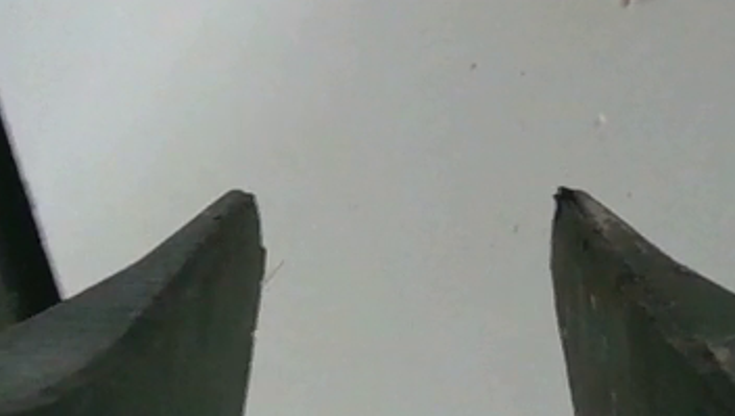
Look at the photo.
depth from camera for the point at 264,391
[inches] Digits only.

10.3

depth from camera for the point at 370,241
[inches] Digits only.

9.8

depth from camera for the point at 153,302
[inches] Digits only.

3.9

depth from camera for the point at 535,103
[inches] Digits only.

9.2

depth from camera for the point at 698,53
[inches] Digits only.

8.6

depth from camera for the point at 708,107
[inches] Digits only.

8.5

